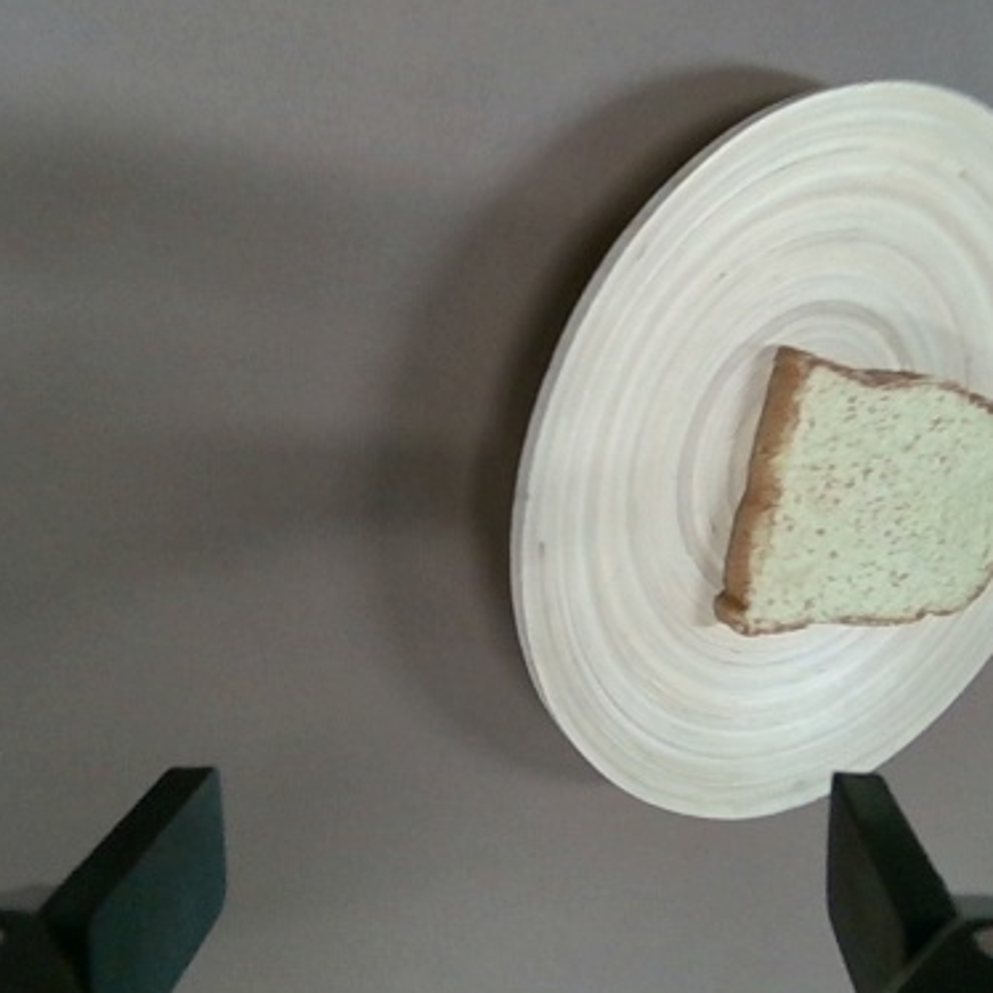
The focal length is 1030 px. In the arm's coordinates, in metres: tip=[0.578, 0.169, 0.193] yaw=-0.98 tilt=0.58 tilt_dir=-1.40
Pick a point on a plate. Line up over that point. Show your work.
Plate: at (874, 221)
Where the gripper would land: (239, 484)
Offset right in the image ≈ 0.250 m
Offset up in the image ≈ 0.066 m
Image right, in the arm's axes = (cos(yaw), sin(yaw)) = (cos(-0.98), sin(-0.98)) = (0.557, -0.830)
Image up, in the arm's axes = (-sin(yaw), cos(yaw)) = (0.830, 0.557)
Move = offset right · image right + offset up · image up = 0.250 · (0.557, -0.830) + 0.066 · (0.830, 0.557) = (0.194, -0.171) m
New position = tip + move = (0.578, 0.169) + (0.194, -0.171) = (0.772, -0.002) m
Distance to move = √(0.194² + (-0.171)²) = 0.259 m
Lined up before the move (within 0.02 m)? 0.259 ≥ 0.02, so no
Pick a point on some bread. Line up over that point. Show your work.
Bread: at (885, 473)
Where the gripper would land: (239, 484)
Offset right in the image ≈ 0.259 m
Offset up in the image ≈ -0.040 m
Image right, in the arm's axes = (cos(yaw), sin(yaw)) = (cos(-0.98), sin(-0.98)) = (0.557, -0.830)
Image up, in the arm's axes = (-sin(yaw), cos(yaw)) = (0.830, 0.557)
Move = offset right · image right + offset up · image up = 0.259 · (0.557, -0.830) + (-0.040) · (0.830, 0.557) = (0.111, -0.237) m
New position = tip + move = (0.578, 0.169) + (0.111, -0.237) = (0.689, -0.068) m
Distance to move = √(0.111² + (-0.237)²) = 0.262 m
Lined up before the move (within 0.02 m)? 0.262 ≥ 0.02, so no
